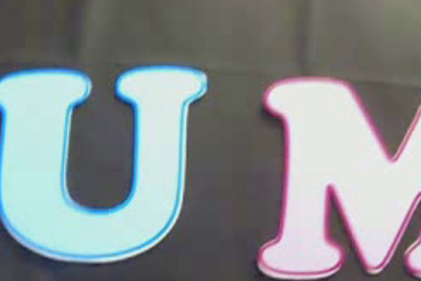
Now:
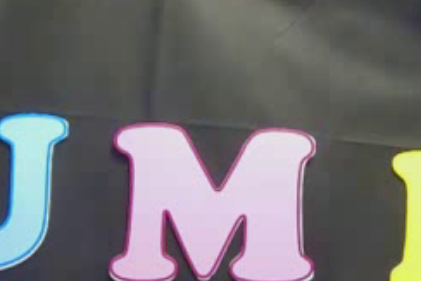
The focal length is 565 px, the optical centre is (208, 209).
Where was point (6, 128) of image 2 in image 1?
[128, 84]
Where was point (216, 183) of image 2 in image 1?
[390, 151]
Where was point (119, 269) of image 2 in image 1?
[271, 259]
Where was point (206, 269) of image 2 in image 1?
[377, 259]
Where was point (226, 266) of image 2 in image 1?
[402, 255]
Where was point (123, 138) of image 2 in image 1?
[275, 96]
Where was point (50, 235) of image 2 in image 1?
[184, 215]
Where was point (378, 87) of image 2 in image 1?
out of view
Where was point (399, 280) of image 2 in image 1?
out of view
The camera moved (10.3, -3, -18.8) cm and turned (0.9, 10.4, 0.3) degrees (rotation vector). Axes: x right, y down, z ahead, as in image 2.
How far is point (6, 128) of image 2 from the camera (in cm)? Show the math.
Same point in image 1: (128, 84)
Lens distortion: too large to triangulate
Depth by eye: about 98.6 cm
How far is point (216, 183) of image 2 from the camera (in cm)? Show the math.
Same point in image 1: (390, 151)
Lens distortion: too large to triangulate
Depth by eye: about 101.6 cm
